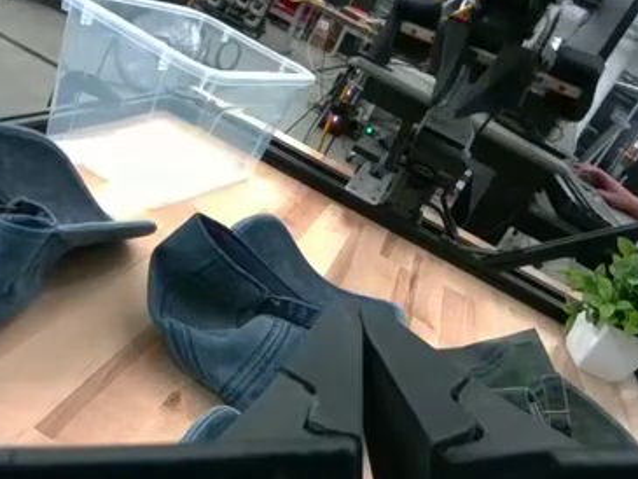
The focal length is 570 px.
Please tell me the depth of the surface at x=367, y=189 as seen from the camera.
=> 71.2 centimeters
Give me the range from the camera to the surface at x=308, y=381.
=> 7.4 centimeters
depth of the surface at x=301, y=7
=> 360.7 centimeters
